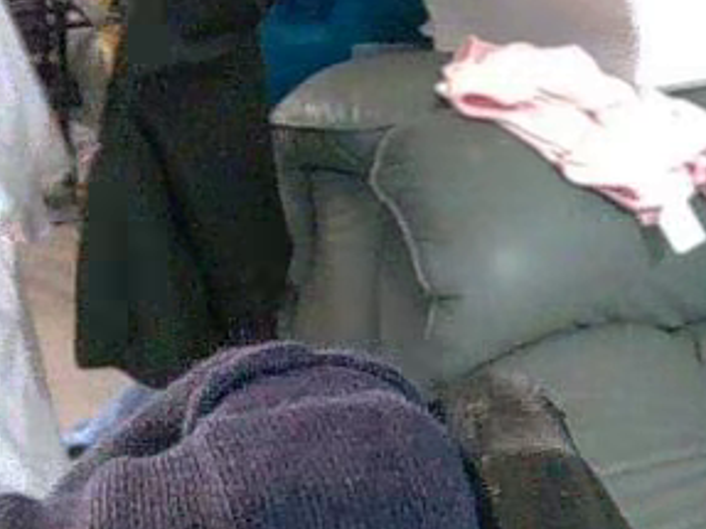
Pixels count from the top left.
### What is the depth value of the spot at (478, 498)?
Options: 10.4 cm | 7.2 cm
7.2 cm

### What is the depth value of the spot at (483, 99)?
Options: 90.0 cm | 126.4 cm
90.0 cm

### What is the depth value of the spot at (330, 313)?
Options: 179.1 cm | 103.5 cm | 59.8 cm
103.5 cm

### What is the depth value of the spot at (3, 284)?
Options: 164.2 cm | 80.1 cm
80.1 cm

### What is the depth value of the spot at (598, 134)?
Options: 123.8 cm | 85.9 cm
85.9 cm

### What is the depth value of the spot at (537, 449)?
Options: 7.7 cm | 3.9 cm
7.7 cm

